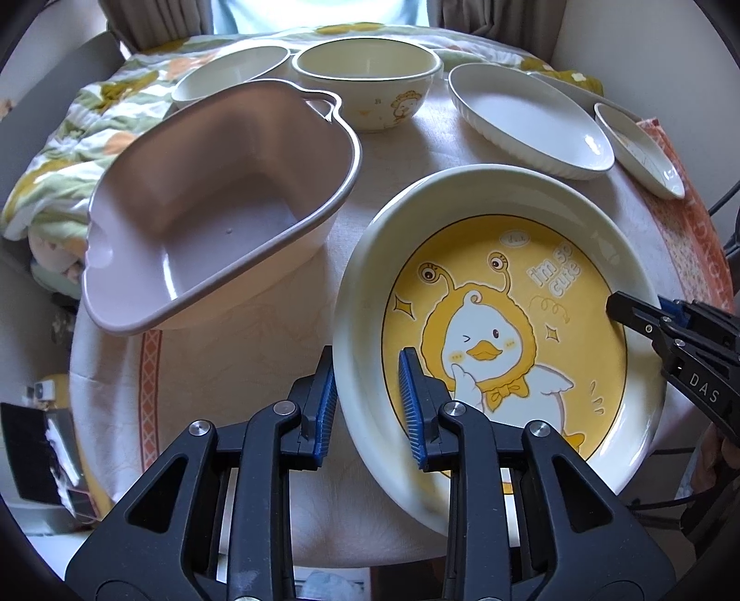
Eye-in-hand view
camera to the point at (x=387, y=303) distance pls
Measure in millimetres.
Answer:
136
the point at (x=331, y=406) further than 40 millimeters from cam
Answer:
Yes
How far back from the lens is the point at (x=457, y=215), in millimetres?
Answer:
152
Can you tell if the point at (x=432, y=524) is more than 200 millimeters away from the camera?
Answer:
No
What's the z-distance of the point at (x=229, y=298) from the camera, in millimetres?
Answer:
103
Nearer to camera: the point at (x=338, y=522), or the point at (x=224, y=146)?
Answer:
point at (x=338, y=522)
